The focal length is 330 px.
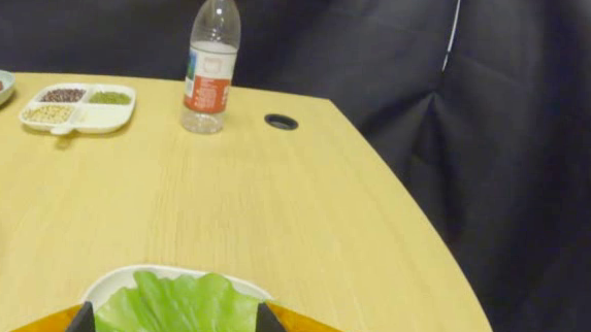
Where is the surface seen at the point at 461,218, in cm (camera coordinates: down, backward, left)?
(14.1, -74.0, -42.7)

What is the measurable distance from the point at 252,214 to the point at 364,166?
21.7 cm

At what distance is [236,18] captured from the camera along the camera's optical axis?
38.2 cm

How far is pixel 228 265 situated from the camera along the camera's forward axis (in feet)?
0.862

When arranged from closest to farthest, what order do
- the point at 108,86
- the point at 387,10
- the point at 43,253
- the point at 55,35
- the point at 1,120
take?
the point at 43,253
the point at 1,120
the point at 108,86
the point at 55,35
the point at 387,10

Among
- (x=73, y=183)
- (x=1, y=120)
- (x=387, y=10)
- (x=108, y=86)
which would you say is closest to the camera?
(x=73, y=183)

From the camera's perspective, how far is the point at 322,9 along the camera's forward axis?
724 millimetres

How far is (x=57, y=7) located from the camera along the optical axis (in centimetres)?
51.8

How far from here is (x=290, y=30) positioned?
736mm

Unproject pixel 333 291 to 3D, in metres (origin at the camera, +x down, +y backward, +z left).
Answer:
(0.122, -0.269, -0.040)

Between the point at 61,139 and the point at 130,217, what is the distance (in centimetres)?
18.4

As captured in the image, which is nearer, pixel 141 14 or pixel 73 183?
pixel 73 183

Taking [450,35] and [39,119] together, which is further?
[450,35]

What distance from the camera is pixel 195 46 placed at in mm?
387

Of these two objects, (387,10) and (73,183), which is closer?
(73,183)

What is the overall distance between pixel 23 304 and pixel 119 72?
66.8 cm

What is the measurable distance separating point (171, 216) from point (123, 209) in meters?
0.048

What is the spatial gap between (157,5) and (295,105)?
0.396 metres

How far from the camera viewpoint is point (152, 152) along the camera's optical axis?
1.233 feet

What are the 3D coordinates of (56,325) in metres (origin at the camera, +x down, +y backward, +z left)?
(0.077, -0.093, 0.090)

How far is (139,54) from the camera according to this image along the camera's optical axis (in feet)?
2.155

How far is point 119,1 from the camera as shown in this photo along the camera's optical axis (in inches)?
22.40

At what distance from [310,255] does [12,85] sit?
0.534 metres
